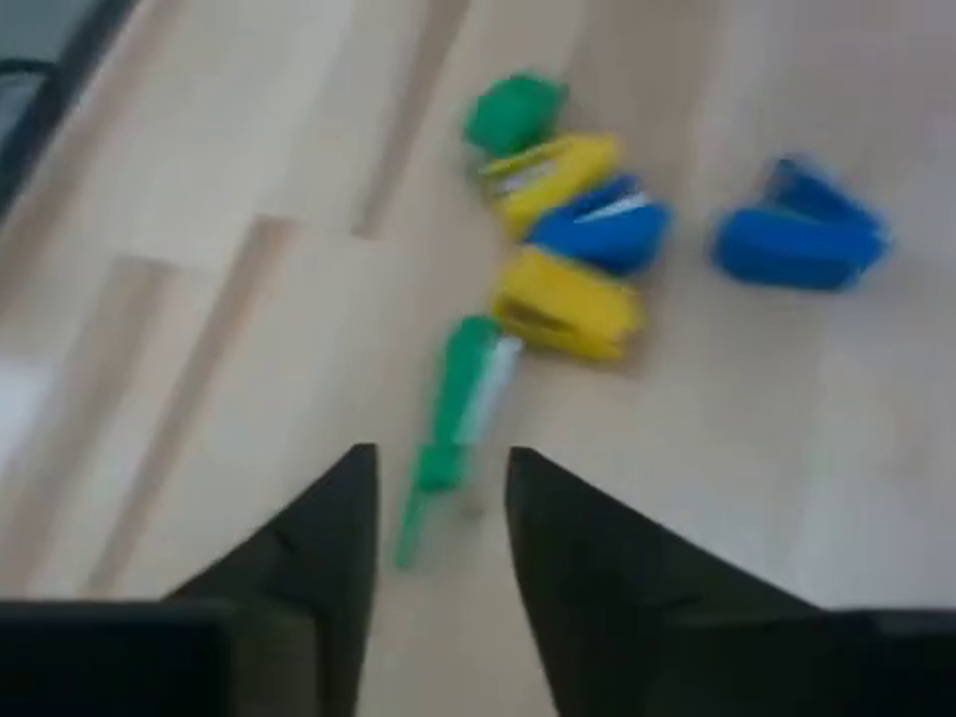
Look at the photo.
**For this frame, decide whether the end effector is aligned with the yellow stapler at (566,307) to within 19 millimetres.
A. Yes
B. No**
B

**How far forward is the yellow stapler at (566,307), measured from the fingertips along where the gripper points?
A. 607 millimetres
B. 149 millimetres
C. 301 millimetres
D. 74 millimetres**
D

